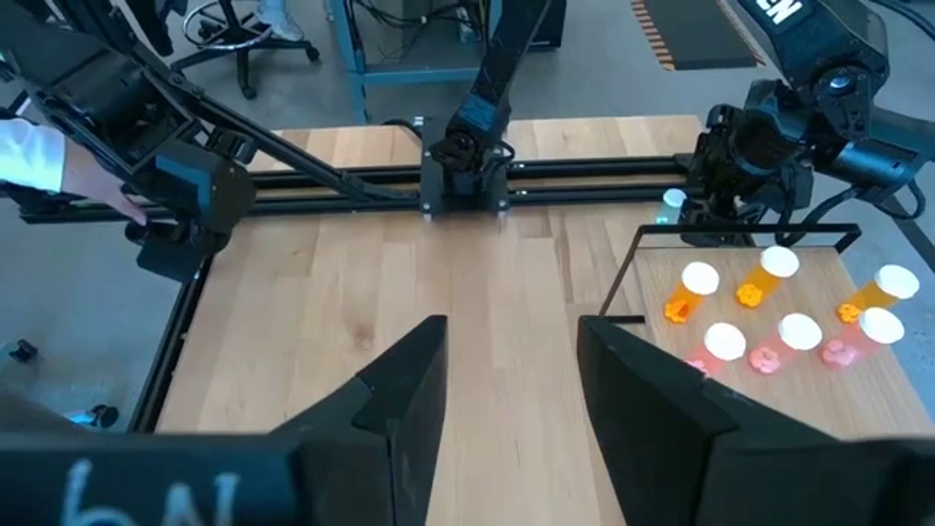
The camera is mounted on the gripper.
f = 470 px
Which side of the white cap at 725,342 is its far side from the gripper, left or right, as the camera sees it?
right
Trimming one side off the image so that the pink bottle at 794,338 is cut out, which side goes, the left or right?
right
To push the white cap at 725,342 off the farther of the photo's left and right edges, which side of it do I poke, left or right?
right
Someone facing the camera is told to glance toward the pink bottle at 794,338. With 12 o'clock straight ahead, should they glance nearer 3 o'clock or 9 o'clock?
9 o'clock
